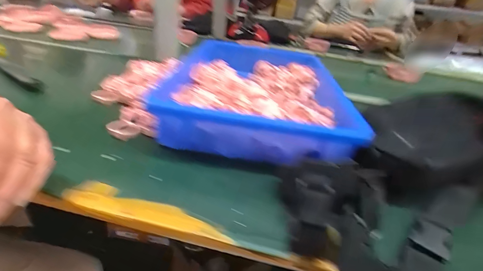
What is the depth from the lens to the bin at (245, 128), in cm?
43.9
